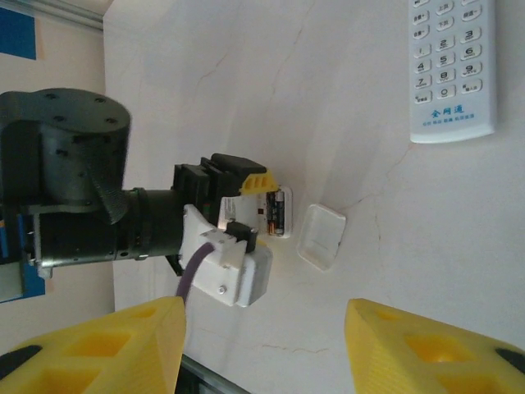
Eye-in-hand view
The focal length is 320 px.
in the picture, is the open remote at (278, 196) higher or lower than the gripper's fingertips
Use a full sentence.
The open remote at (278, 196) is higher in the picture.
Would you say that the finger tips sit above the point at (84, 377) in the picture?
Yes.
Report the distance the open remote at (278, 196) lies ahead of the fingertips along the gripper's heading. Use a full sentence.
For the fingertips to be even with the open remote at (278, 196), the arm must advance 8.9 inches.
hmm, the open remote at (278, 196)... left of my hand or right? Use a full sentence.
To bring the tool in line with the open remote at (278, 196), nudge it right.
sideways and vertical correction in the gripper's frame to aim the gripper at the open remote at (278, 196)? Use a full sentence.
It's 0.6 inches right and 3.0 inches down in the gripper's frame.
